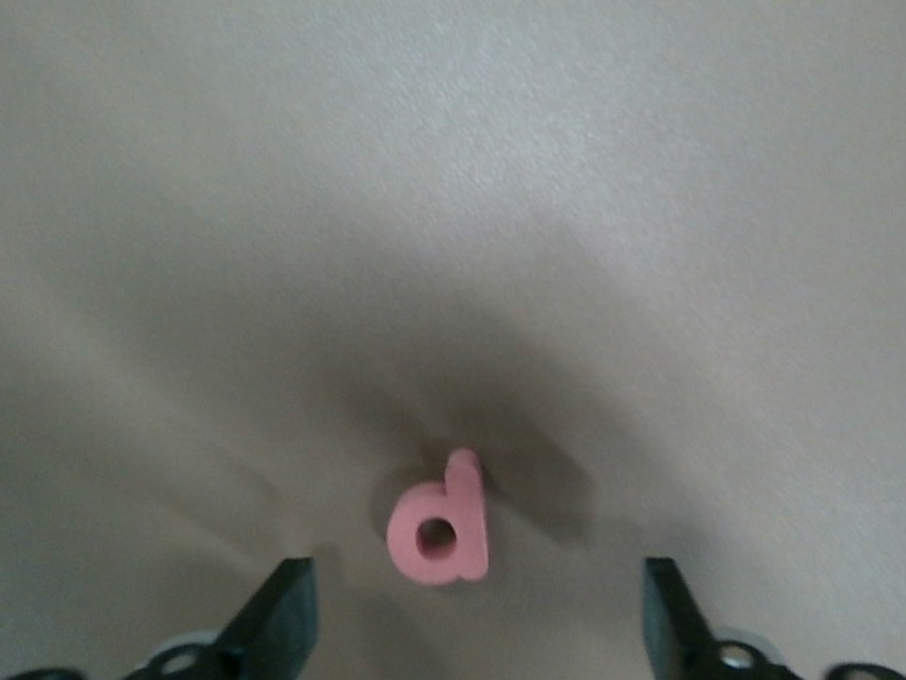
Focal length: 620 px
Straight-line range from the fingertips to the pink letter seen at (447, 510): 2.3 centimetres.
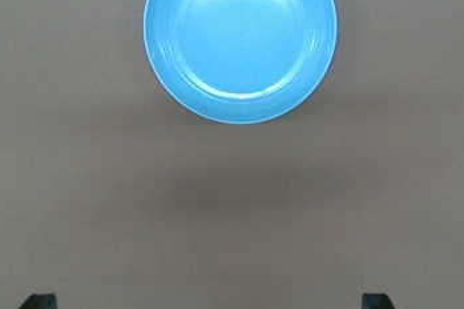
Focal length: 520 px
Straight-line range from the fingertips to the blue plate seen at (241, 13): 40.4 centimetres.
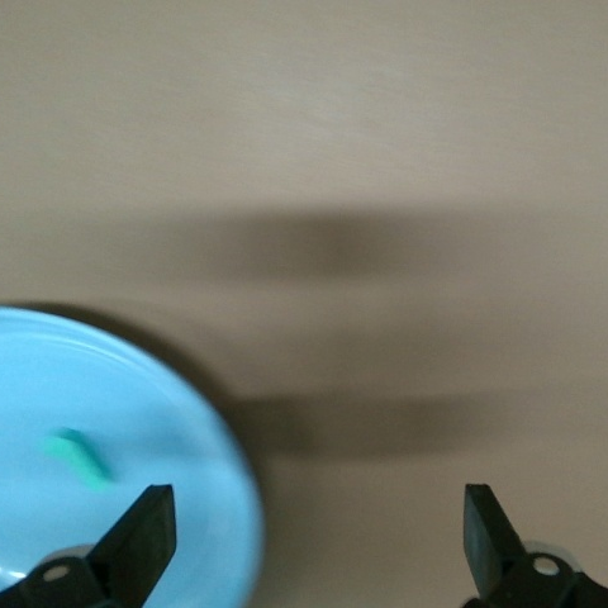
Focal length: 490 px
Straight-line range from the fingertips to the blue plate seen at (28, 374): 14.0 centimetres.
